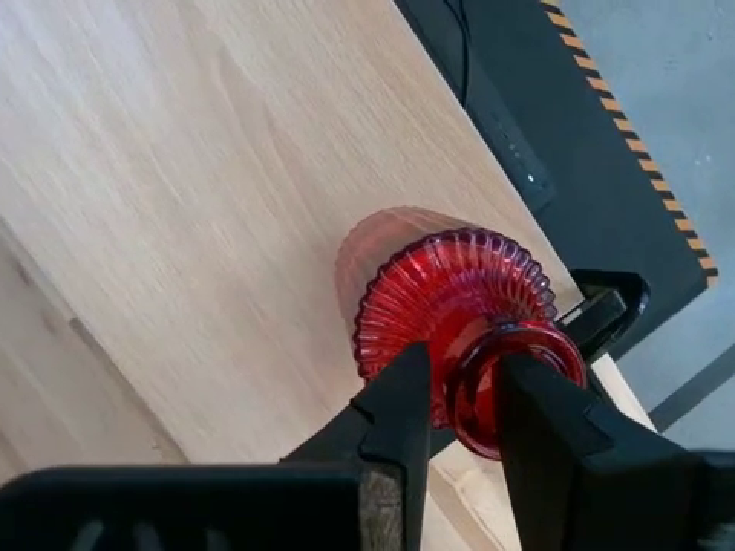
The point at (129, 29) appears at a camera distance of 22.2 cm.
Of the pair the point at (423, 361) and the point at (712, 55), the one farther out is the point at (712, 55).
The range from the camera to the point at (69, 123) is 22.2 cm.
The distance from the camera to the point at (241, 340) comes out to 22.9 cm.
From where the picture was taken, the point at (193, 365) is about 22.8 cm away.
